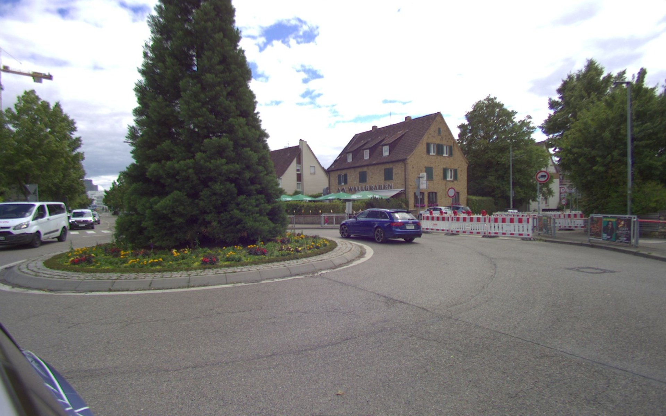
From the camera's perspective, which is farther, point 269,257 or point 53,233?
point 53,233

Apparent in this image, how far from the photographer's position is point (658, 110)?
46.8ft

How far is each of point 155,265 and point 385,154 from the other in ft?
117

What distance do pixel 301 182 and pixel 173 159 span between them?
148ft

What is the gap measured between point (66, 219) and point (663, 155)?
2798cm

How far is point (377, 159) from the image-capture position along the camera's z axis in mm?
42340

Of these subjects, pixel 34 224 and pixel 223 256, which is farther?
pixel 34 224

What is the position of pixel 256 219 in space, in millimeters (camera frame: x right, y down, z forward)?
(-2288, 394, 11107)

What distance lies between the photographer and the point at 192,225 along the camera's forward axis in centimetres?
1101

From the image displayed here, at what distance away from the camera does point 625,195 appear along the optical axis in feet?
46.6

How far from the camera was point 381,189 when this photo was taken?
40.8 meters

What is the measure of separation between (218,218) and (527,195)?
48.6 metres

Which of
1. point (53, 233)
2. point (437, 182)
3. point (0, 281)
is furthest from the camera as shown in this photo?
point (437, 182)

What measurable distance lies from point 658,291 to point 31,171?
3632 cm

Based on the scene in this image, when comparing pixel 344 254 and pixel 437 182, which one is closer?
pixel 344 254

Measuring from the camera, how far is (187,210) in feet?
33.7

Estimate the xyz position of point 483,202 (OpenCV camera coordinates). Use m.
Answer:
(20.48, -0.51, 45.70)

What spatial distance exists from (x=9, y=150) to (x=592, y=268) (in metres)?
35.3

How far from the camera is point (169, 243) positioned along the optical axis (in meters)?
10.2

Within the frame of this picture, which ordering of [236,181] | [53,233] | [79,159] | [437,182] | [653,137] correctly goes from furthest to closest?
[437,182]
[79,159]
[53,233]
[653,137]
[236,181]

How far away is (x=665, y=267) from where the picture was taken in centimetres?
816

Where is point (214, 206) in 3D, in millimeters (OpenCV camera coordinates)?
(-3525, -16, 10781)

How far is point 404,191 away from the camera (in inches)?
1504
